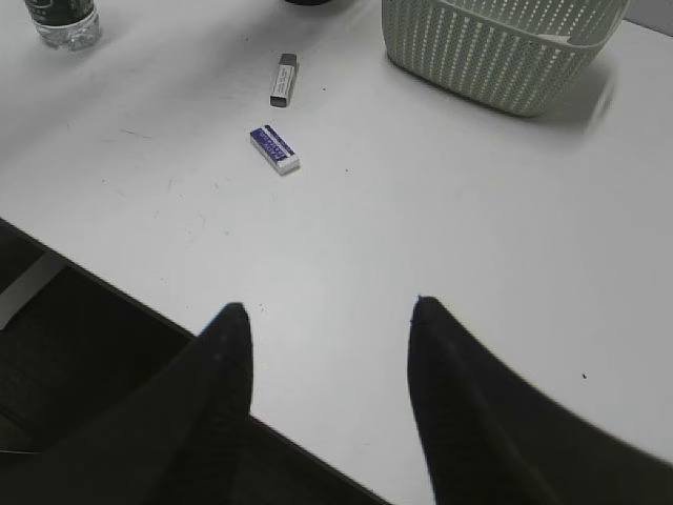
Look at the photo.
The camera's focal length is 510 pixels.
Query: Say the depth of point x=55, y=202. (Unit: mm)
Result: About 398 millimeters from the camera.
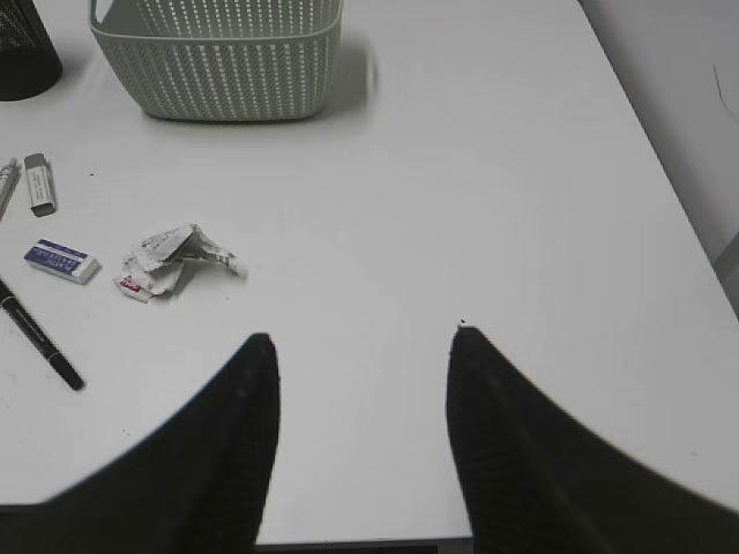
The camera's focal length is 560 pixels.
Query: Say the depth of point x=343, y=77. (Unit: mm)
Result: About 550 millimeters from the camera.
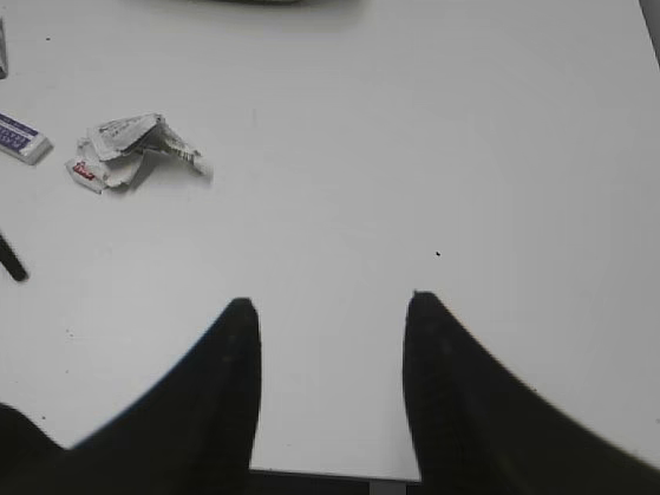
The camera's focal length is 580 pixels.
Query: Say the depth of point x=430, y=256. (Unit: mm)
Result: About 363 millimeters from the camera.
